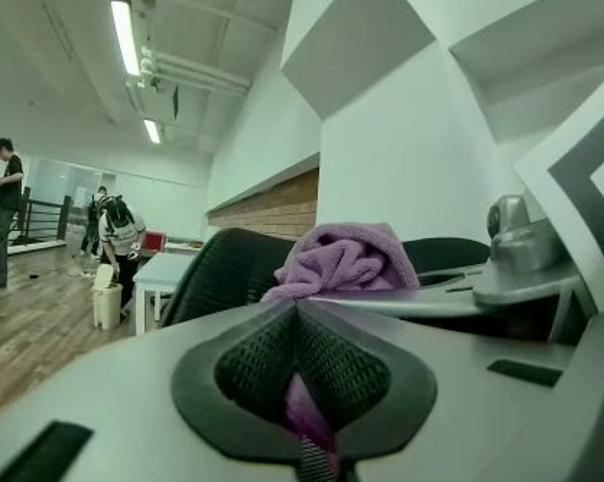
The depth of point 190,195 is 4.06 m.
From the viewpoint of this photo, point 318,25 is 0.35 m away.
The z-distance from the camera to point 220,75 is 1.90 m.
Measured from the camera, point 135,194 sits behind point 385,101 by 3.17 m.
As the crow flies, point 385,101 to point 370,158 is 0.13 m.
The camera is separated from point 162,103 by 2.37 m.
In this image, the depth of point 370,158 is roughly 0.44 m.
